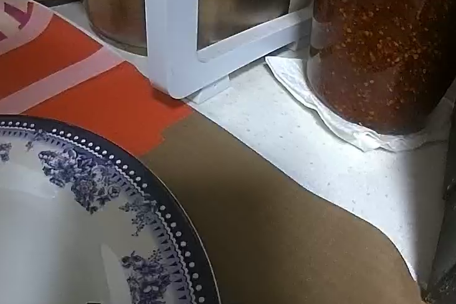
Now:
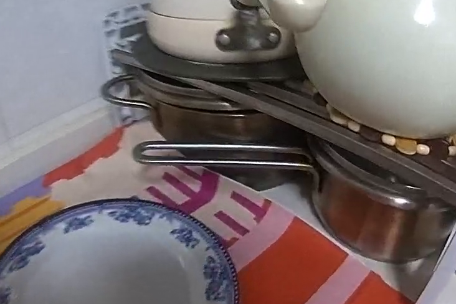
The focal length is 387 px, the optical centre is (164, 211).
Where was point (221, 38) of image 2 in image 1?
out of view
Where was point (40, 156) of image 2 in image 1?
out of view
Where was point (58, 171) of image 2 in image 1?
out of view
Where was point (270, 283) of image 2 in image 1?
out of view
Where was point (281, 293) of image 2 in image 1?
out of view
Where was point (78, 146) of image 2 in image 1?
out of view
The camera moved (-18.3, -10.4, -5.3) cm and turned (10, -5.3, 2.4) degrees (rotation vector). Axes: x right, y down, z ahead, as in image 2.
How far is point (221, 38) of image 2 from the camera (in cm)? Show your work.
In image 1: out of view, so can't triangulate
Estimated depth ≈ 29.3 cm
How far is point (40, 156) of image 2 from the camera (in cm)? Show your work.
In image 1: out of view, so can't triangulate
Estimated depth ≈ 42.8 cm
